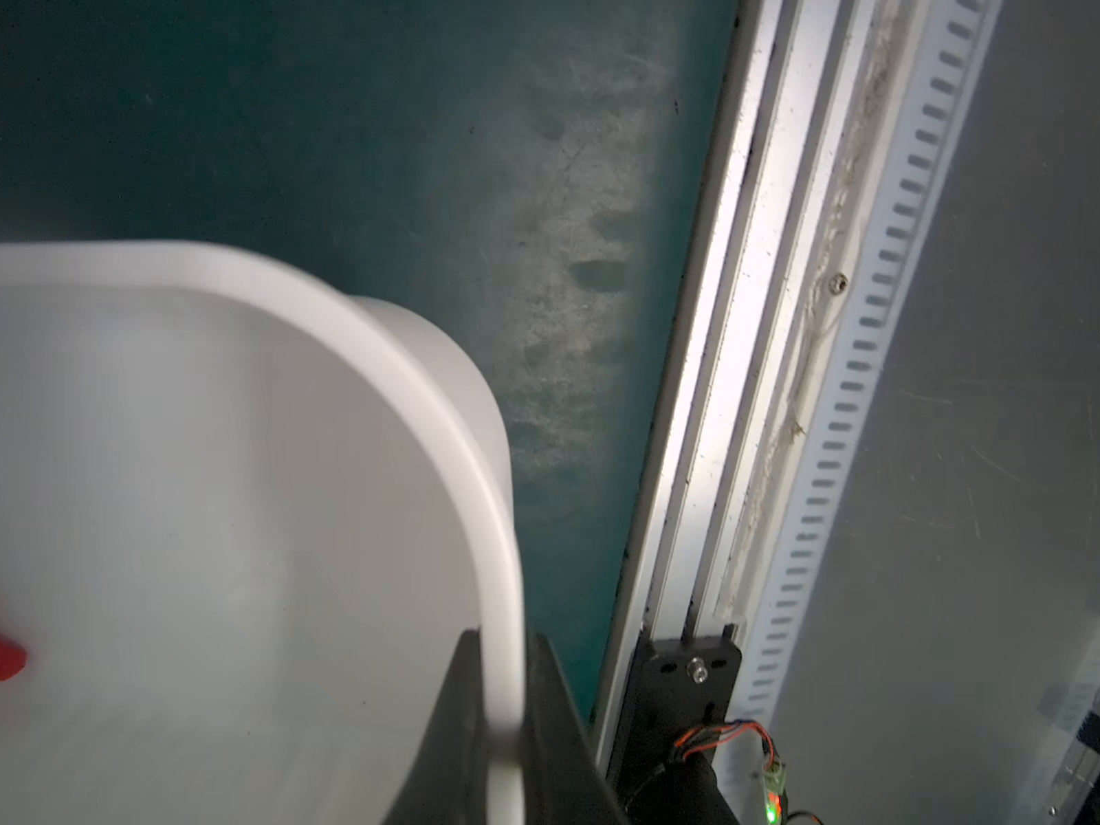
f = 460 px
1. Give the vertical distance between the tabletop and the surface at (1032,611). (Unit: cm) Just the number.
0
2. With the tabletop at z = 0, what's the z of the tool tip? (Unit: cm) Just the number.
13
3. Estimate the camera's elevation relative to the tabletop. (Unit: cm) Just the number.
20
